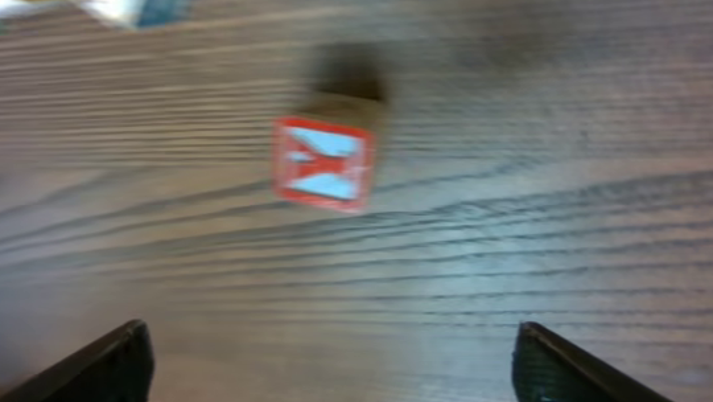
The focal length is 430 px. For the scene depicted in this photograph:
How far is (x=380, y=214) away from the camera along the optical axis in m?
0.175

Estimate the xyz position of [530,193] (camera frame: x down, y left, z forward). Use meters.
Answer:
(-0.003, -0.062, 0.158)

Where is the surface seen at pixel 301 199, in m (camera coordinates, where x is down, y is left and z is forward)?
(-0.001, 0.019, 0.143)

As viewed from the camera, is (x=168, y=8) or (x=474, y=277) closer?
(x=168, y=8)

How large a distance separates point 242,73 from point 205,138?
0.035 meters

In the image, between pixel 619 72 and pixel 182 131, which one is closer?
pixel 619 72

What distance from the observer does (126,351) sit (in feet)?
0.266

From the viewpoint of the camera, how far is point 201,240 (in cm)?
20.4

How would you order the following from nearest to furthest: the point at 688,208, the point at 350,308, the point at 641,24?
the point at 641,24 → the point at 688,208 → the point at 350,308

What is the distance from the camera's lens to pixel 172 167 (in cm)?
18.7

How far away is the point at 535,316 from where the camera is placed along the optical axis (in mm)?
182

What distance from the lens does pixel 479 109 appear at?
14.7 cm

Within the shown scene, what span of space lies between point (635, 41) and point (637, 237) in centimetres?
6.8

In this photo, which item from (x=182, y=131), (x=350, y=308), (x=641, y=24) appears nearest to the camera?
(x=641, y=24)

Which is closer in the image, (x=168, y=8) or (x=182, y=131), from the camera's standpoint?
(x=168, y=8)

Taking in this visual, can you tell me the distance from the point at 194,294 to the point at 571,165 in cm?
18.5

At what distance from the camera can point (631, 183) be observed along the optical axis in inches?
5.84

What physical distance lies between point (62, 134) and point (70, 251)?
0.074 meters

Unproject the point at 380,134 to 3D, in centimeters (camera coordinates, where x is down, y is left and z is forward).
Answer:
(-2.5, -0.9, 15.9)

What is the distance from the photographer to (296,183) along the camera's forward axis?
0.140 meters

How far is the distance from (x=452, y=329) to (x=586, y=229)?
72 mm

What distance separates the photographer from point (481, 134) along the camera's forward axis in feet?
0.496

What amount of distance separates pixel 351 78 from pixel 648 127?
3.80 inches
